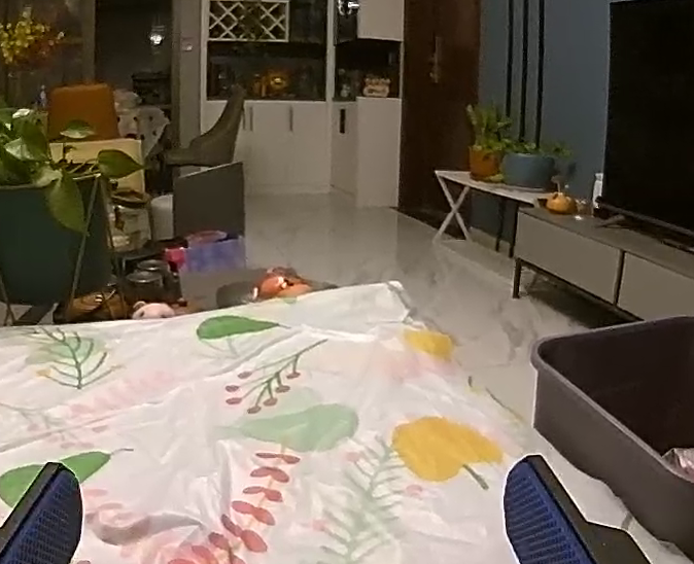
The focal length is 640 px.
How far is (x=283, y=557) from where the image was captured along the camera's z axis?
0.284 m

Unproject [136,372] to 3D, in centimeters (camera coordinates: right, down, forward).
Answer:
(-17.0, 7.3, 48.5)

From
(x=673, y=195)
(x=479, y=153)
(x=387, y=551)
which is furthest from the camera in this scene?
(x=479, y=153)

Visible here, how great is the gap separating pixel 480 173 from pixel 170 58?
9.397ft

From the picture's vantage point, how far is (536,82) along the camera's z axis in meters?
2.881

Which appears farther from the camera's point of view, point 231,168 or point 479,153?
point 479,153

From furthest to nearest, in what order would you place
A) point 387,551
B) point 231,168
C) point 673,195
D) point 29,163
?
1. point 231,168
2. point 673,195
3. point 29,163
4. point 387,551

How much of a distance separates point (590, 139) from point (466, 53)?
1.352 metres

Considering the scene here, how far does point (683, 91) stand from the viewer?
1838 mm

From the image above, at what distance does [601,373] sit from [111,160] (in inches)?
22.09

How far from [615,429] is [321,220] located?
365.5 centimetres

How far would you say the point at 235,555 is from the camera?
28.3 cm

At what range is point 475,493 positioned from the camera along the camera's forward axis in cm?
32.4

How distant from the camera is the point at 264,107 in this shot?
4.741 metres

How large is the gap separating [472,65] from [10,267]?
336.0 centimetres

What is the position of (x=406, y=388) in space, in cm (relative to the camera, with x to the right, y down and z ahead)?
(4.2, 7.4, 43.5)

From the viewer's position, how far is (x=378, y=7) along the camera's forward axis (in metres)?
4.243

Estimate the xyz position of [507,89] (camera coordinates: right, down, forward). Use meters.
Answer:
(0.857, -1.021, 3.145)

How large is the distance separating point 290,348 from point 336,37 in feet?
15.040

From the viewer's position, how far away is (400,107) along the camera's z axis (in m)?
4.445

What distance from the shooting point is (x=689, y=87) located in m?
1.802

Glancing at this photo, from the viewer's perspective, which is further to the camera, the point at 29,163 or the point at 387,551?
the point at 29,163

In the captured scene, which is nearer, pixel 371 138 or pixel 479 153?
pixel 479 153
